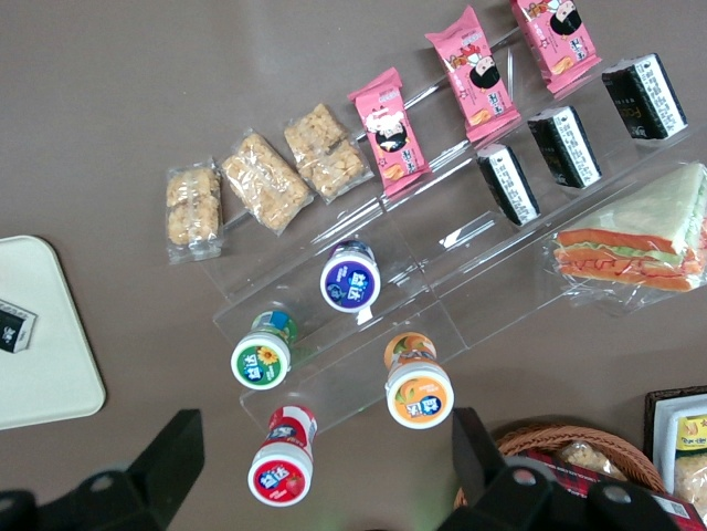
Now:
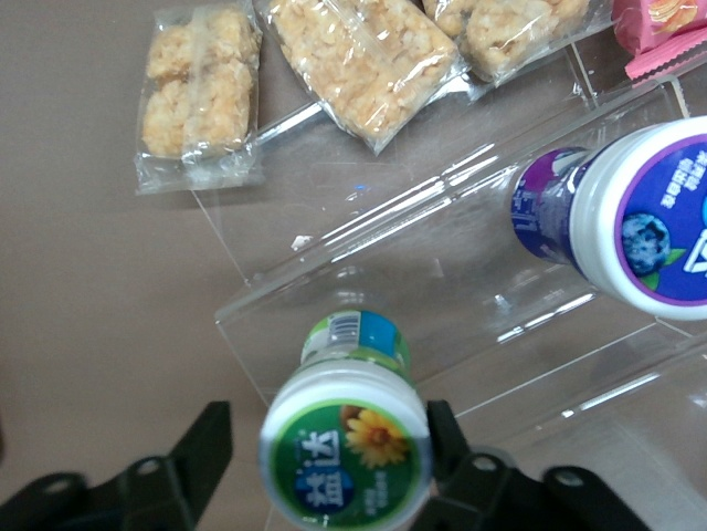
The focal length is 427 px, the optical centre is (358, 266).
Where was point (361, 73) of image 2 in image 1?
[268, 199]
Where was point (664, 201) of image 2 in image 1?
[337, 280]
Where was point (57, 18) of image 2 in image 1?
[116, 173]
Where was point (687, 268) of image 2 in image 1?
[348, 297]
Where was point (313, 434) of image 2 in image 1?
[247, 355]
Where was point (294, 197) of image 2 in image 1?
[246, 252]
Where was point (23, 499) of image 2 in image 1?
on the gripper
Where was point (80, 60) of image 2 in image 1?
[128, 192]
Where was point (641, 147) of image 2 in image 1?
[329, 264]
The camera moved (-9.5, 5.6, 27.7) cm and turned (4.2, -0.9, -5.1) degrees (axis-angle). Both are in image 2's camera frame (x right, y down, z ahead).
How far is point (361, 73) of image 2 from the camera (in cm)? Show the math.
In image 1: (268, 199)
Lens distortion: small
With the camera's turn undone = (268, 199) rotated by (-4.2, 0.9, 5.1) degrees = (281, 224)
Shift in y = 224 - 73 = 151 px
Pixels from centre = 224 - 266 = -42 px
Depth = (focal length × move down - pixels from centre × move ahead) / shift = (427 × 5.6 - (-42) × 27.7) / 151 = (2391.2 - (-1163.4)) / 151 = 3554.6 / 151 = 23.5 cm
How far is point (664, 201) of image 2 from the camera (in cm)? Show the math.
In image 1: (337, 280)
Lens distortion: small
With the camera's turn undone = (337, 280) rotated by (-4.2, 0.9, 5.1) degrees = (341, 310)
Shift in x = 341 - 664 = -323 px
Pixels from centre = 341 - 358 = -17 px
Depth = (focal length × move right - pixels from centre × move ahead) / shift = (427 × (-9.5) - (-17) × 27.7) / (-323) = (-4056.5 - (-470.9)) / (-323) = -3585.6 / (-323) = 11.1 cm
